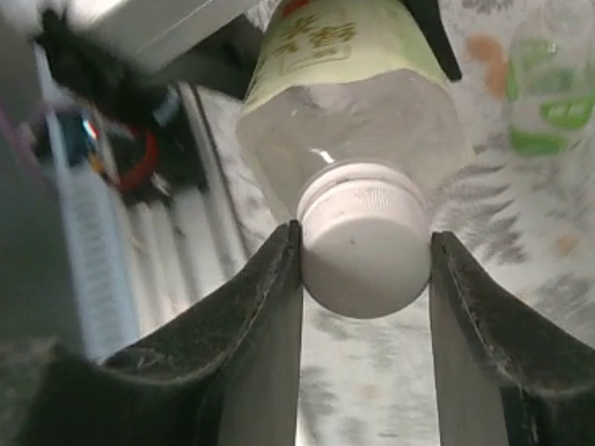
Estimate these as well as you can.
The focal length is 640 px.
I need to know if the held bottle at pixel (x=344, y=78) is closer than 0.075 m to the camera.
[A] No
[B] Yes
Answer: A
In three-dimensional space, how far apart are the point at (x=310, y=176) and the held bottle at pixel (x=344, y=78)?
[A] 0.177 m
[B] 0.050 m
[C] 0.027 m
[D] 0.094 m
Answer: C
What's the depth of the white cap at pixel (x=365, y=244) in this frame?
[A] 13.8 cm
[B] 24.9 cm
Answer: A
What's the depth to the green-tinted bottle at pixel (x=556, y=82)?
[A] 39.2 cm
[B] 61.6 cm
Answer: A
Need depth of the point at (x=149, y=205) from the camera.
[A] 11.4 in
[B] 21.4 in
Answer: B
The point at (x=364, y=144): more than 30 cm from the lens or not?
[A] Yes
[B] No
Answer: B
